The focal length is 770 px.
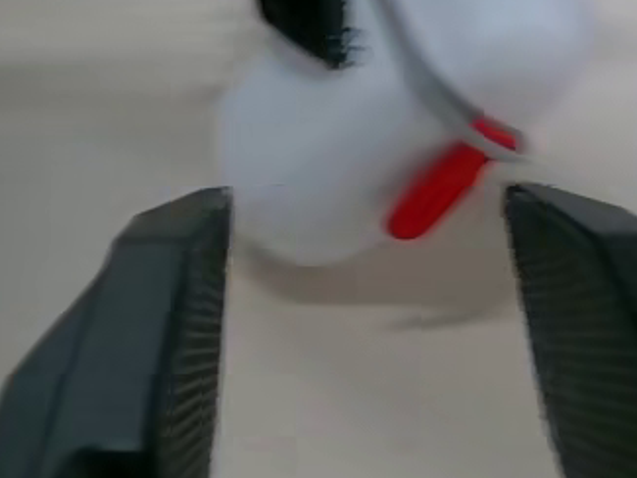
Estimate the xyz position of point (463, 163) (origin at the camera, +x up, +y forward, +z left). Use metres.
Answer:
(0.017, 0.168, -0.032)

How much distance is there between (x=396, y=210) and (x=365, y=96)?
2.9cm

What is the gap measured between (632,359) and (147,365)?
0.041 m

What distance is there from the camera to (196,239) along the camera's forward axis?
78 mm

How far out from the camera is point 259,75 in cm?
19.9

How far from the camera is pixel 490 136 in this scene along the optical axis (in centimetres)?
16.1

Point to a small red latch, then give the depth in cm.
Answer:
(440,191), 17.4 cm

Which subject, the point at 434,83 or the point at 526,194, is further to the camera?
the point at 434,83

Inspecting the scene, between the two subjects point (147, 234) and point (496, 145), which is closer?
point (147, 234)

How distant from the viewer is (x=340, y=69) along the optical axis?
17.7 centimetres

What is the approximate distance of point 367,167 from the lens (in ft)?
0.572

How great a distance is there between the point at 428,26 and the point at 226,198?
8.2cm

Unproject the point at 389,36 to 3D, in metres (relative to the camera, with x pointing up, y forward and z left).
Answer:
(0.045, 0.166, -0.016)

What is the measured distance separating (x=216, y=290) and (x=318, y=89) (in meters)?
0.103

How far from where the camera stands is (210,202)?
0.301 feet

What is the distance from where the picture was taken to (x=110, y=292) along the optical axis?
0.070m

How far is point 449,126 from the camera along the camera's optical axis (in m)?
0.161
